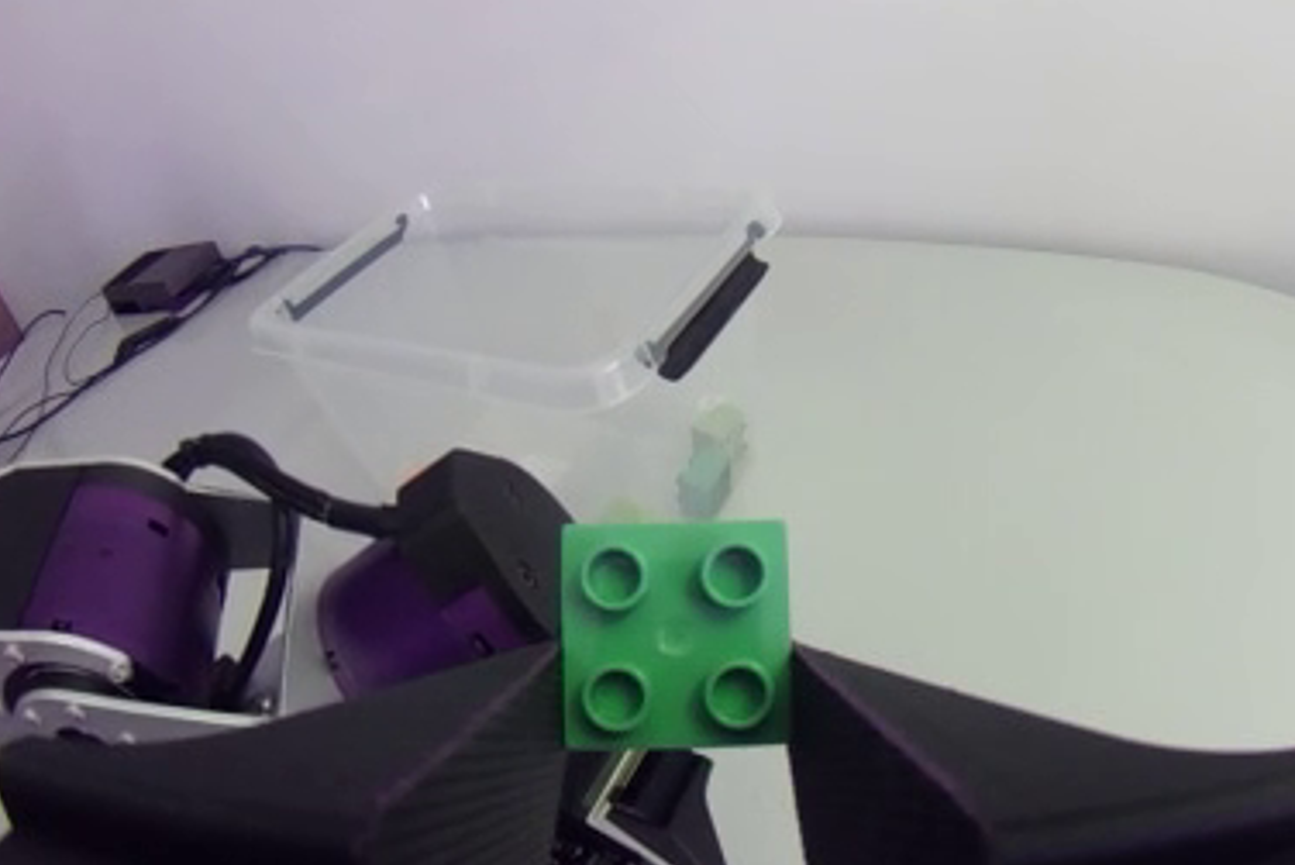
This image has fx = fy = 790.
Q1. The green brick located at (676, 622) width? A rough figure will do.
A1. 3 centimetres.

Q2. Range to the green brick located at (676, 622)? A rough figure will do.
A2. 11 centimetres.

